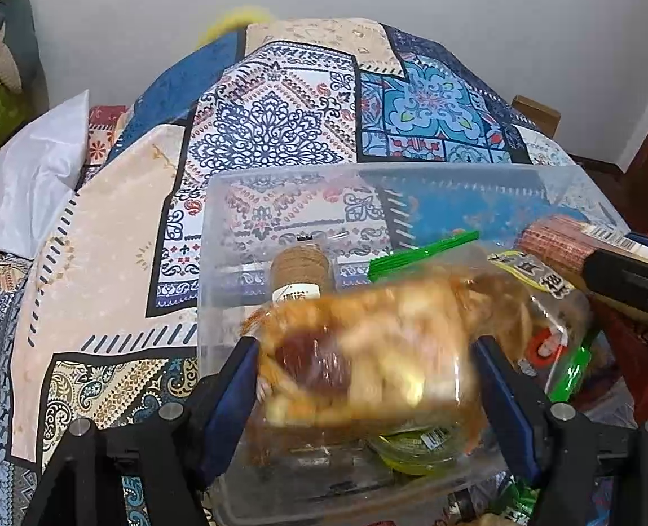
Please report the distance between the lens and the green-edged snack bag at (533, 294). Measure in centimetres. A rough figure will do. Estimated at 11 cm.
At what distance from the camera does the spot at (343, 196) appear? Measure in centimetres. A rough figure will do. That's 26 cm.
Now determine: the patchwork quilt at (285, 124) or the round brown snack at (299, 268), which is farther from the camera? Probably the patchwork quilt.
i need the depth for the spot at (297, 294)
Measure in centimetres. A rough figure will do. Approximately 17 cm.
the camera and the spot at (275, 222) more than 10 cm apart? yes
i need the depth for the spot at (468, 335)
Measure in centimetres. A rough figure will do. 10 cm, roughly.
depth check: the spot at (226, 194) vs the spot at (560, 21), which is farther The spot at (560, 21), it's more distant.
